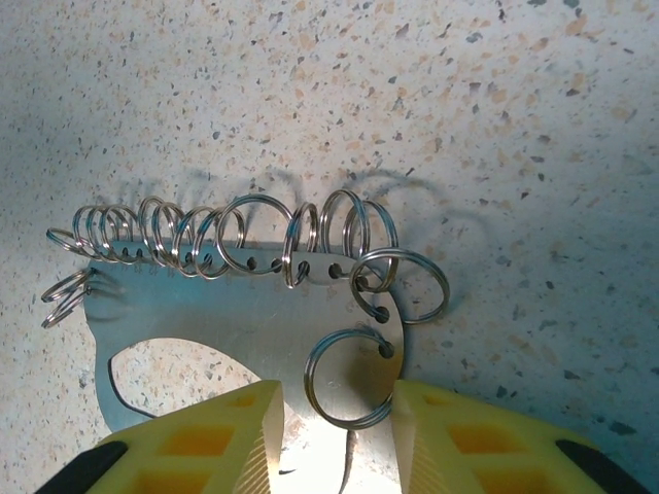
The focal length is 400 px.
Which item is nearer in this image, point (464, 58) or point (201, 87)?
point (464, 58)

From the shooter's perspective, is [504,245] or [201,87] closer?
[504,245]

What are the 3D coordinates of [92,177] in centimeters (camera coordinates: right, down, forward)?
(-11.1, -3.4, 18.6)

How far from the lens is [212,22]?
0.486 feet

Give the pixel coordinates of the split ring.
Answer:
[309, 376]

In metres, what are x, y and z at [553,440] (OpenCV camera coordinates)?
(0.035, 0.030, 0.063)

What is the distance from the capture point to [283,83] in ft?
0.41

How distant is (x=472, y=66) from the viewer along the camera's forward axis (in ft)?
0.31

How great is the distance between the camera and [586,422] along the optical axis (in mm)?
78

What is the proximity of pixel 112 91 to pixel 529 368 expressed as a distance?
198mm

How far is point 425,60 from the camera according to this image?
102 mm

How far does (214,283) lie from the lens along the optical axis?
0.445 feet

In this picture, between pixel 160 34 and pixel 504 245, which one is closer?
pixel 504 245

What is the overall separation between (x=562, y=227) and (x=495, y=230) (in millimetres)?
13

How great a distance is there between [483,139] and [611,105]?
0.081 feet

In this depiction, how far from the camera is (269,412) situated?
8.0cm

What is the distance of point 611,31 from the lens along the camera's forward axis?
8.0cm
